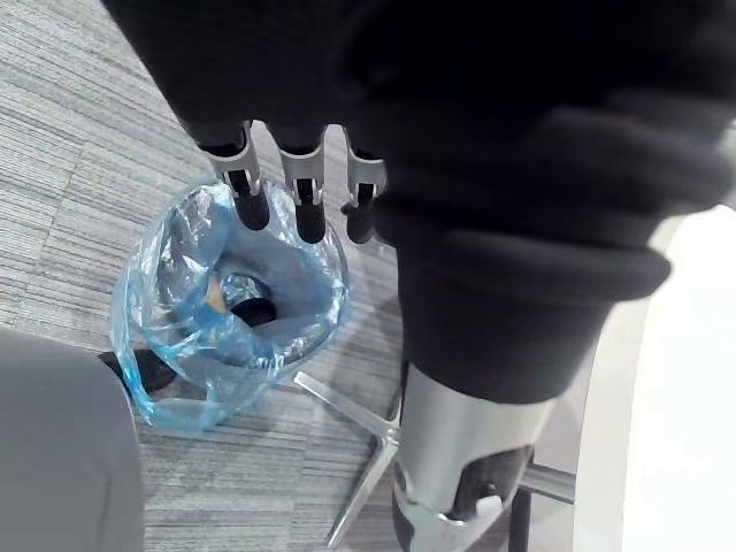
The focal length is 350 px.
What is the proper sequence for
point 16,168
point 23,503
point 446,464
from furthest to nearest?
1. point 16,168
2. point 23,503
3. point 446,464

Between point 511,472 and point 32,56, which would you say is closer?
point 511,472

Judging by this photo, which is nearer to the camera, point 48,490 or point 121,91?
point 48,490

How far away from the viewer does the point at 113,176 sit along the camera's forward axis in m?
0.530

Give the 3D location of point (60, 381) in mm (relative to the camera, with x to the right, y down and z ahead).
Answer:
(-121, 37, 135)

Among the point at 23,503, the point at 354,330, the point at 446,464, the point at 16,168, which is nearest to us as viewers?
the point at 446,464

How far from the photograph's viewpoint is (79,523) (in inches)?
4.72

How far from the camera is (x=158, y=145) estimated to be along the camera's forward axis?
0.563 m

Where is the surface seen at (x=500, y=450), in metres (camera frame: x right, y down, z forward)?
(0.023, 0.031, 0.066)

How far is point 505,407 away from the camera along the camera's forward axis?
0.199 feet

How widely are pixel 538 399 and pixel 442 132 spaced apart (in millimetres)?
48

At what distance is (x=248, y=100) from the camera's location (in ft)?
0.238

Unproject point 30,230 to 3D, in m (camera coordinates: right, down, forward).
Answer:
(-0.473, -0.076, 0.478)

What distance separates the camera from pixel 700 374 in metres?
0.164

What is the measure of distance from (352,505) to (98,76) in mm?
848

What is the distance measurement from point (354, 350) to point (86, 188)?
1.678 feet

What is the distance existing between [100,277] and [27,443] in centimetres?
48.9

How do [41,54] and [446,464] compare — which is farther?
[41,54]

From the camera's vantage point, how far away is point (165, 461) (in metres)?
0.535

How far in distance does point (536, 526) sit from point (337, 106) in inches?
43.49

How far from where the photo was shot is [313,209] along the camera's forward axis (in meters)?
0.179

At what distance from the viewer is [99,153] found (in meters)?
0.524

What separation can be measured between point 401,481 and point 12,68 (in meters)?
0.741
